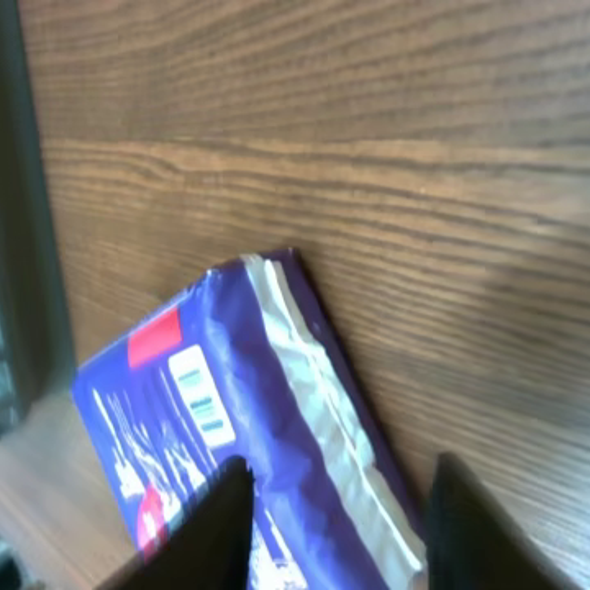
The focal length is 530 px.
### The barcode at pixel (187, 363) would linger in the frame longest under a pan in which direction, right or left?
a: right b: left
b

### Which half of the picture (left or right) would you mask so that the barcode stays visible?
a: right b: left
a

